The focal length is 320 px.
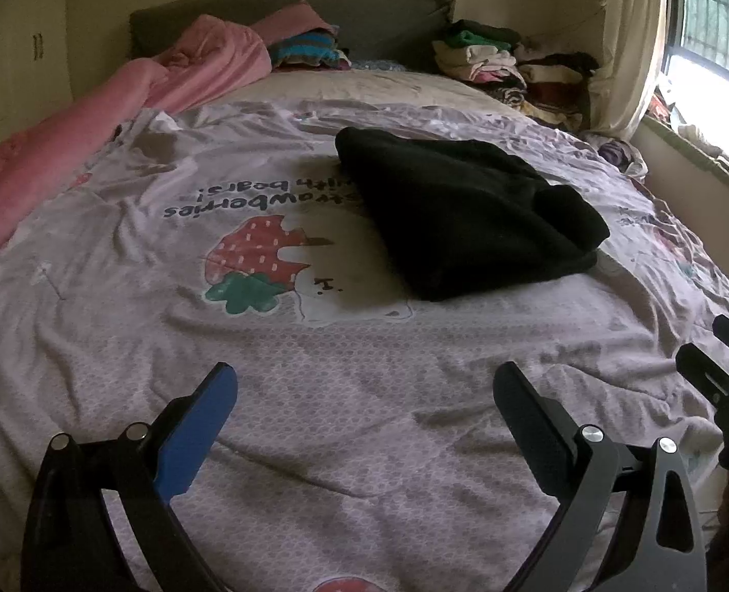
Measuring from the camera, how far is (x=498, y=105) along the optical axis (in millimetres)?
952

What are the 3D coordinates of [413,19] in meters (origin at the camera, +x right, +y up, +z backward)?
(0.310, 1.723, -1.399)

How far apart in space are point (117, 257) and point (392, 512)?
28.4 cm

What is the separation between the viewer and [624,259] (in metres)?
0.270

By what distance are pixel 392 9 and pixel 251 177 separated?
195.0 cm

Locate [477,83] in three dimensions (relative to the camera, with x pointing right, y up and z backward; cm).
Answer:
(61.2, 113.1, -133.4)

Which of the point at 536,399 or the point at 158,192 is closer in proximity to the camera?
the point at 536,399

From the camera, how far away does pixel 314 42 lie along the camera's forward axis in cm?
120.5

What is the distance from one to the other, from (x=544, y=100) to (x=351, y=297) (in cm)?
189.1

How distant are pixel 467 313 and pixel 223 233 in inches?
8.16

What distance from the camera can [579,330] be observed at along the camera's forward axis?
19.1cm

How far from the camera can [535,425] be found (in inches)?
3.00

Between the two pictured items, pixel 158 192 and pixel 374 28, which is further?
pixel 374 28

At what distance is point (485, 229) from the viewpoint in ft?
0.634

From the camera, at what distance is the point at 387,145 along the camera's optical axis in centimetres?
29.0

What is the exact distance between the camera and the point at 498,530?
0.108m

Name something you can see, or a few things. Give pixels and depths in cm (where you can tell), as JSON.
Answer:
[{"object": "rumpled pink blanket", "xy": [106, 123]}, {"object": "lilac strawberry-print quilt", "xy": [312, 389], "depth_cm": 15.5}, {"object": "black garment", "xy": [467, 210], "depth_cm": 19.9}]

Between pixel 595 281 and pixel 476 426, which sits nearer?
pixel 476 426
